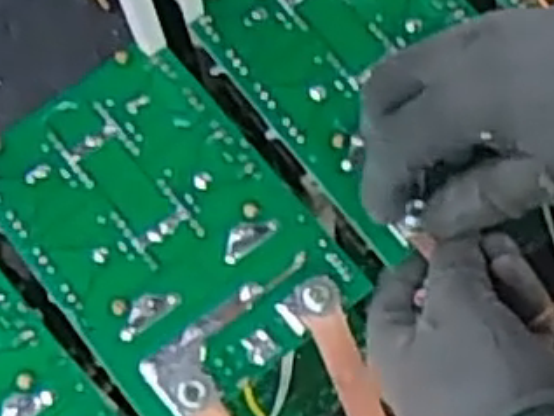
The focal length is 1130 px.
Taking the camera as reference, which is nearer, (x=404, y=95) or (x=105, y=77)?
(x=404, y=95)

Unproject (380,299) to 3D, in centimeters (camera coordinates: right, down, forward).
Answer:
(4.4, 3.9, 48.0)

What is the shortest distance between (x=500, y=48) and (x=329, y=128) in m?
0.099

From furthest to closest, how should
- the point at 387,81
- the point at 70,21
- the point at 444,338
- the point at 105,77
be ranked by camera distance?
the point at 70,21 > the point at 105,77 > the point at 387,81 > the point at 444,338

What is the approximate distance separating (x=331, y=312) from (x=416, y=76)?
0.346ft

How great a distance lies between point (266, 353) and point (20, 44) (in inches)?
12.12

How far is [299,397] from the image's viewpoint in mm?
559

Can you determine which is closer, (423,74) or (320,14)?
(423,74)

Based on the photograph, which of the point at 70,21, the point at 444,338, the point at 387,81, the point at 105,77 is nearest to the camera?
the point at 444,338

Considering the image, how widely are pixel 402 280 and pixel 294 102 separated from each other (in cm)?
9.8

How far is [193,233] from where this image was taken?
0.503 metres

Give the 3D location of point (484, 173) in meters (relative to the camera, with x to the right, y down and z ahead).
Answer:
(0.084, -0.014, 0.453)

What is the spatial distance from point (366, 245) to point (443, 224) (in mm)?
42

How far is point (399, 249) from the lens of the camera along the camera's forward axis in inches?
19.42

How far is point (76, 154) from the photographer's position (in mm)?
519

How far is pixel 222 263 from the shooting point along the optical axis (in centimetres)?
49.6

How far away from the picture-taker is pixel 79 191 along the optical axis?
514 mm

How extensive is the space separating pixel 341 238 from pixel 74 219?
119 mm

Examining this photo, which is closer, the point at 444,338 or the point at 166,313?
the point at 444,338

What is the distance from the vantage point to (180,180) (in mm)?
511

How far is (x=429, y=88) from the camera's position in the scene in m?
0.453

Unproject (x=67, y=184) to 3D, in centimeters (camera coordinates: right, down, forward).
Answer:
(-9.4, -1.0, 51.6)

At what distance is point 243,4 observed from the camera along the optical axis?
0.541 metres
